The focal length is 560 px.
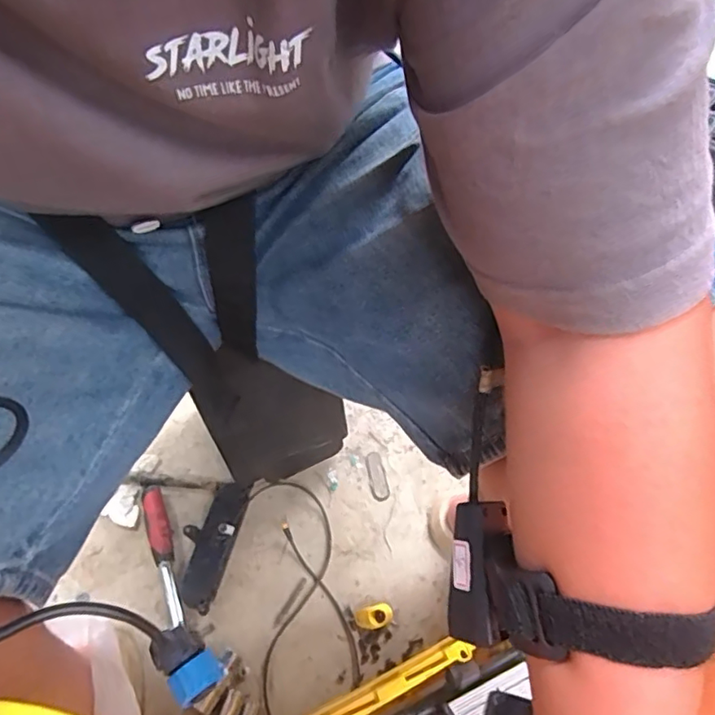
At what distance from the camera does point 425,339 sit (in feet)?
1.170

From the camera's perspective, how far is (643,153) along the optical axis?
0.603ft

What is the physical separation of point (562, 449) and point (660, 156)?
0.112 m

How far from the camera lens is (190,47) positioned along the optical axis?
0.222 m

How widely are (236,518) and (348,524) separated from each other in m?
0.147

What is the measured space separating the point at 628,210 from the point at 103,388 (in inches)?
12.98

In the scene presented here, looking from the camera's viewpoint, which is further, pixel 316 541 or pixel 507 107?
pixel 316 541

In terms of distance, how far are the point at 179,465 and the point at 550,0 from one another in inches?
29.82

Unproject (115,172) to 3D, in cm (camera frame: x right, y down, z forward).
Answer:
(-11.4, -8.7, 26.3)

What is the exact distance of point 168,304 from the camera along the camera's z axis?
15.66 inches

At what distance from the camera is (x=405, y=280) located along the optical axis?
0.350 m

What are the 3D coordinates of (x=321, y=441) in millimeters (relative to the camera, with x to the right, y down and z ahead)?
(-48, 112, 740)

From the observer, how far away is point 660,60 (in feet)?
0.576

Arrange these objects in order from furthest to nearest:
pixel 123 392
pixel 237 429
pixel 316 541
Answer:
pixel 316 541 > pixel 237 429 > pixel 123 392

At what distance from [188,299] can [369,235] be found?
0.146 metres

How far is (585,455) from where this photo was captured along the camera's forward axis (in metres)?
0.216

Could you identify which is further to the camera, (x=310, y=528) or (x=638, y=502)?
(x=310, y=528)

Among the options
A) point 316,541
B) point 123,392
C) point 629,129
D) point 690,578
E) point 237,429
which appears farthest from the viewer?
point 316,541

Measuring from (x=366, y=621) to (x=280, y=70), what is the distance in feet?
2.046

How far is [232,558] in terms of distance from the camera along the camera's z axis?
0.709 metres

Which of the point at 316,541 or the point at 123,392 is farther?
the point at 316,541

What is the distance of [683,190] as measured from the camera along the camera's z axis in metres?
0.192

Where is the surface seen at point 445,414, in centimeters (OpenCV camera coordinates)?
(6.0, 3.9, 37.9)
